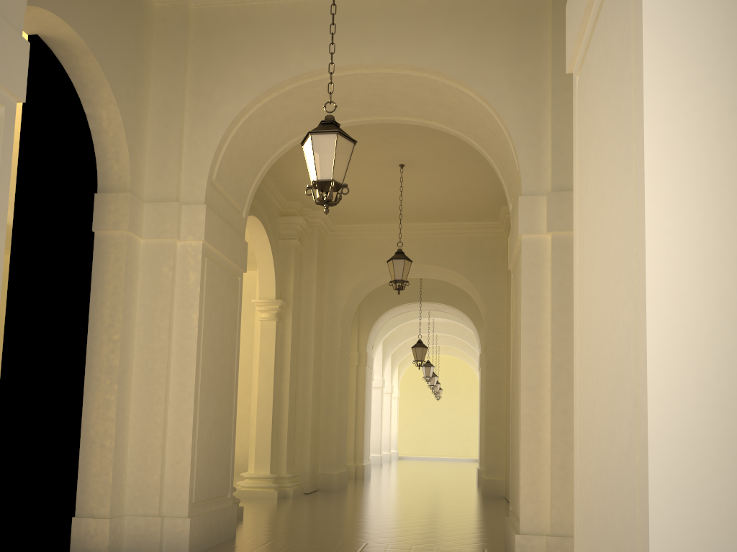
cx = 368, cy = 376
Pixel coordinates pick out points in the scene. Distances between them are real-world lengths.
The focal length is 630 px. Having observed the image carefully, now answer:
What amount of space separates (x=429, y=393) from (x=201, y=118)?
3519 centimetres

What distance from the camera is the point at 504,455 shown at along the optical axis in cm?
1484

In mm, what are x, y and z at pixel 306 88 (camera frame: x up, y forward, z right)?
(3478, 7591, -750)

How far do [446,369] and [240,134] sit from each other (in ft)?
115

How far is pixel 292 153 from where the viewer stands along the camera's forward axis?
11.8m

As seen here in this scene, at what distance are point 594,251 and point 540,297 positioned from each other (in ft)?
12.2

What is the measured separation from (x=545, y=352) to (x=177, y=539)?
14.7 feet

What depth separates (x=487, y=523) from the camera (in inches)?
404

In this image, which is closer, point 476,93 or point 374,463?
point 476,93

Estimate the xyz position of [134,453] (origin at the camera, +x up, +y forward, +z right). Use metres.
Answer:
(-0.86, 7.05, -2.61)

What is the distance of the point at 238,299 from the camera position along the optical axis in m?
8.53

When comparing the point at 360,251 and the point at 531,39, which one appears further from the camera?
the point at 360,251

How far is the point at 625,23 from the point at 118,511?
644 centimetres

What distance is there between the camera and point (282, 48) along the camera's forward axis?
7367 mm

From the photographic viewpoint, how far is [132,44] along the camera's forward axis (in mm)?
7026

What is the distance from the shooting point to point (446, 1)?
7.14 meters

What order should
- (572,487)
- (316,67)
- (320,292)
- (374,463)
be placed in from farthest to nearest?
(374,463)
(320,292)
(316,67)
(572,487)

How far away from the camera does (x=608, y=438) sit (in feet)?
8.85

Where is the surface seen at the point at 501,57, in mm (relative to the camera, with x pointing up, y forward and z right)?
(3535, 6984, 1471)

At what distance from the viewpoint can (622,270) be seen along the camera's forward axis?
251cm

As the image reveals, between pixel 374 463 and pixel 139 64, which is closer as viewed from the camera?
pixel 139 64

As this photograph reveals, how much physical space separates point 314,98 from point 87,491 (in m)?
5.36

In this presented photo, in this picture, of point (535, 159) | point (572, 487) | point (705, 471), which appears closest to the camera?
point (705, 471)
